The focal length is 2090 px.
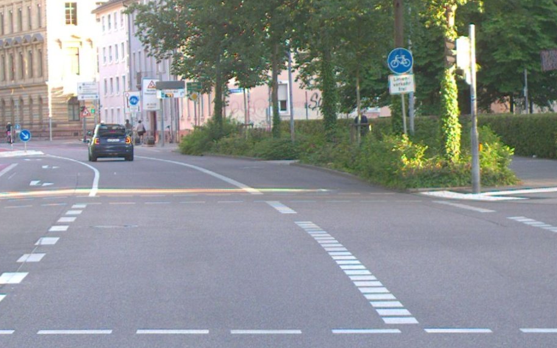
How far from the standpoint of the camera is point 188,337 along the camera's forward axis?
48.6 ft

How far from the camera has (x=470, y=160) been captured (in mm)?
44073

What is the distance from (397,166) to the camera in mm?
47212

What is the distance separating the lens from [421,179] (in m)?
44.9

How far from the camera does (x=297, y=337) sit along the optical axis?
48.9ft

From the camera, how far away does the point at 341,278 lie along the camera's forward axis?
20345 mm

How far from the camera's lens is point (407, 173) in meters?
47.2

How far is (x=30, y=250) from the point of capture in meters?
24.9

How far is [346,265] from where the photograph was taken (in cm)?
2189
